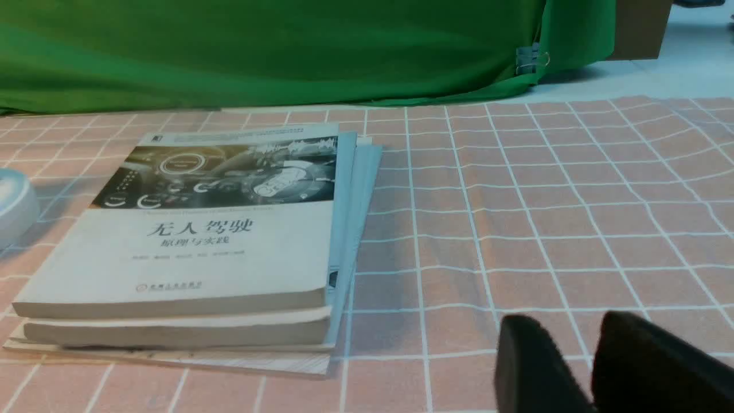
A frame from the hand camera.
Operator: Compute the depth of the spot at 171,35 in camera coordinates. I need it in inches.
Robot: 23.9 in or so.
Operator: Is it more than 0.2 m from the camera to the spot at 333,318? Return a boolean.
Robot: True
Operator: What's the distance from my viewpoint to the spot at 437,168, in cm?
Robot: Around 49.6 cm.
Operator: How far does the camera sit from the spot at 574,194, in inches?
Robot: Roughly 17.2 in from the viewpoint.
